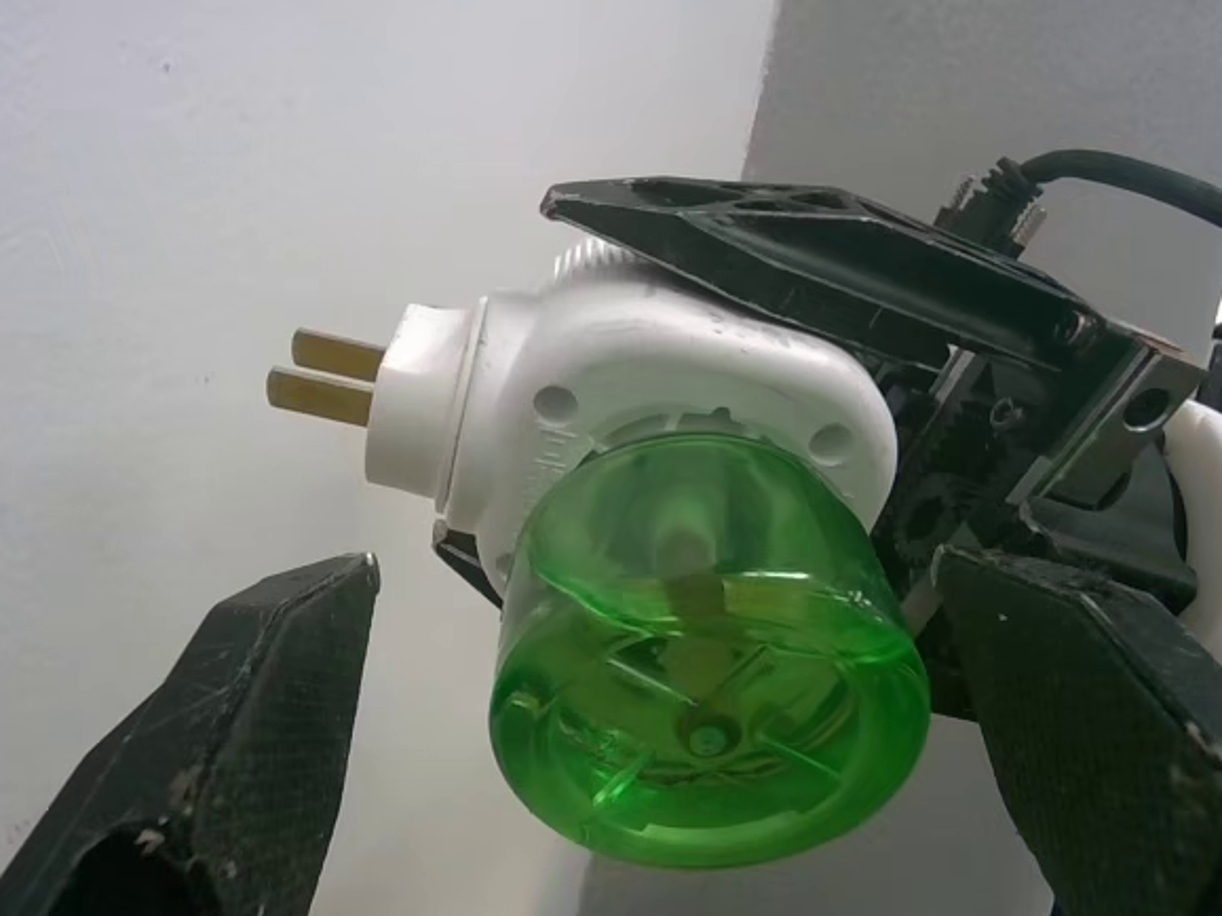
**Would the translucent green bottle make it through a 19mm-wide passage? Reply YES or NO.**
NO.

